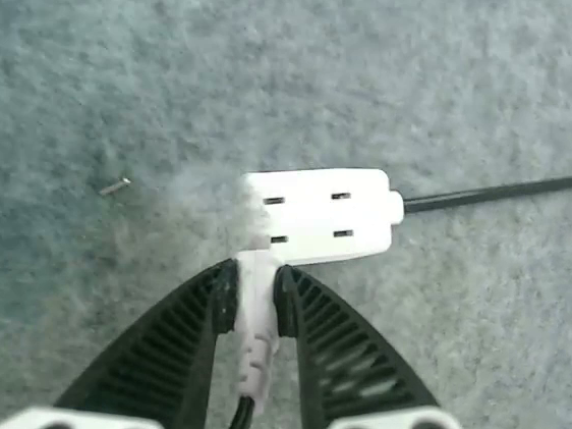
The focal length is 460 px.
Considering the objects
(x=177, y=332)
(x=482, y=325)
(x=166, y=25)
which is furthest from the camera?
(x=482, y=325)

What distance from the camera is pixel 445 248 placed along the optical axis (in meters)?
0.186

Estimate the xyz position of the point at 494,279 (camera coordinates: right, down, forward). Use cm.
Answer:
(8.9, 2.8, 19.7)

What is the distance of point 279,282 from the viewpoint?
0.130 metres

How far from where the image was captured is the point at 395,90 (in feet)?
0.542

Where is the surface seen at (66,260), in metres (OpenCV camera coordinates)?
(-0.069, 0.014, 0.146)

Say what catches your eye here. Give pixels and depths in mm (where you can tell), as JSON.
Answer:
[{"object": "mat", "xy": [463, 60], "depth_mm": 171}, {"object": "black cord", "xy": [506, 190]}, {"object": "white outlet", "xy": [326, 215], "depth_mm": 147}, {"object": "white plug", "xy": [256, 335], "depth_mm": 124}]

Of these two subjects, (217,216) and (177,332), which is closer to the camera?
(177,332)

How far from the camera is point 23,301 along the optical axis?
5.72 inches

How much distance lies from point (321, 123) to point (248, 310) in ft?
0.231

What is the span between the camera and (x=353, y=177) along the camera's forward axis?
153 mm

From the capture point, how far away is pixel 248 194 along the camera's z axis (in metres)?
0.153

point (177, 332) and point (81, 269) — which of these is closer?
point (177, 332)

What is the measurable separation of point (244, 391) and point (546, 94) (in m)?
0.164

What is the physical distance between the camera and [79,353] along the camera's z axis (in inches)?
6.05

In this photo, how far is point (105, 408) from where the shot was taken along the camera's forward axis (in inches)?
3.12

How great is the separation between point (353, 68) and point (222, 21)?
4.7 centimetres

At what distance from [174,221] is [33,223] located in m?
0.042
